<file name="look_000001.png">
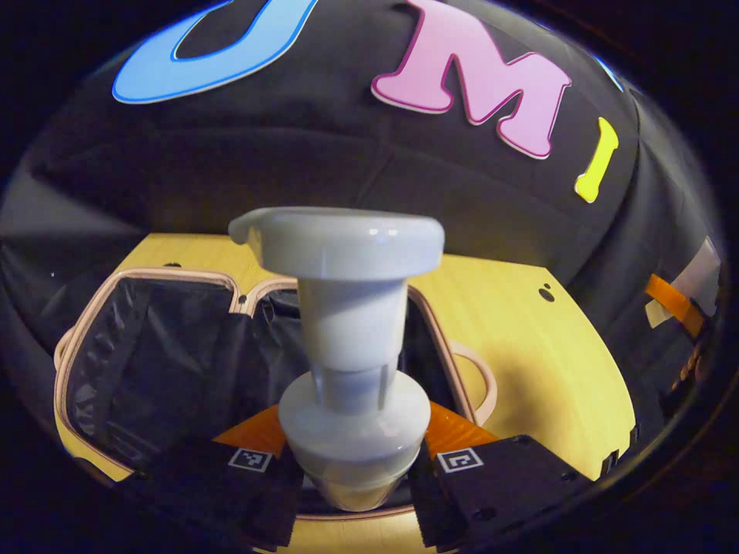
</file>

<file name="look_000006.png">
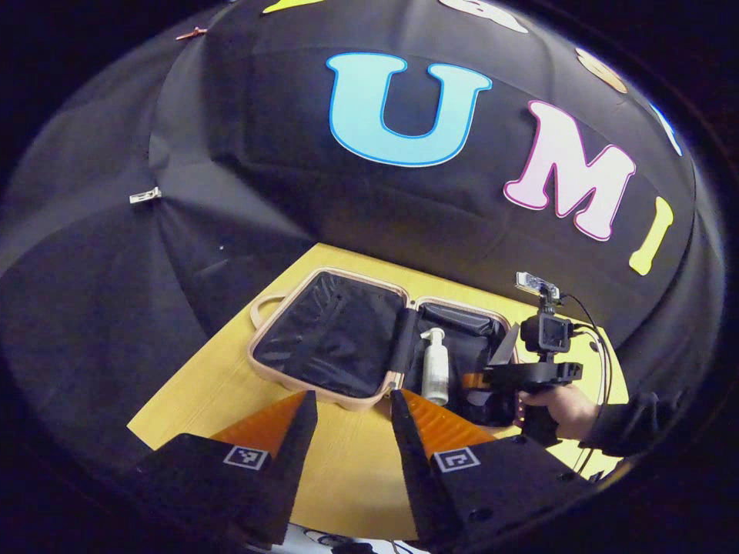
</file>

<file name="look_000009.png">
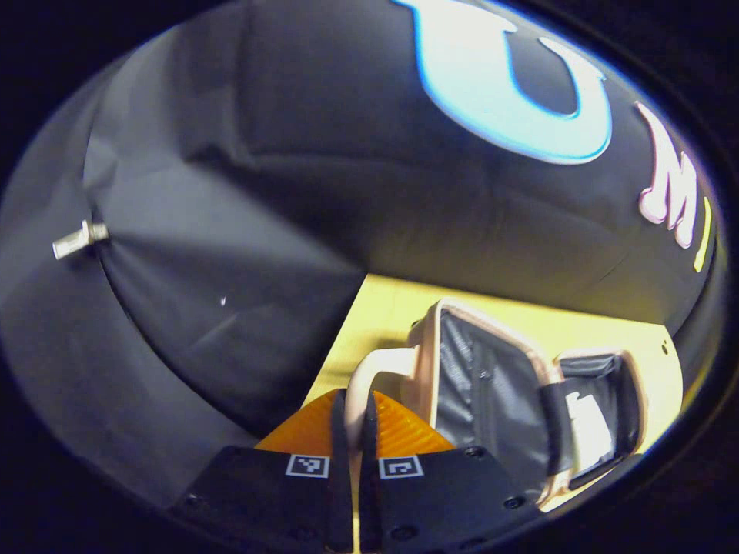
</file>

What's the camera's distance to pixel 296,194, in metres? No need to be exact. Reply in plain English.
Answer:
About 0.35 metres from the camera.
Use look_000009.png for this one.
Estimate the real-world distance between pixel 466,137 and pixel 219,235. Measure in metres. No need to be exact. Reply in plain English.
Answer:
Around 0.42 metres, point to point.
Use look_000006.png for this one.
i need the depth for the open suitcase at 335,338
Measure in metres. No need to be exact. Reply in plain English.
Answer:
0.46 metres or so.
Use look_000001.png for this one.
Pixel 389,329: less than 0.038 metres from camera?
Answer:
no
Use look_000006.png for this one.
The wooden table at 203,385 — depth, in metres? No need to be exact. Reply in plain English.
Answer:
Its depth is about 0.34 metres.
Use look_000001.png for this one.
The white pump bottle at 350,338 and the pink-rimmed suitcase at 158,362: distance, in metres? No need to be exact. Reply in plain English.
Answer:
That's roughly 0.30 metres.
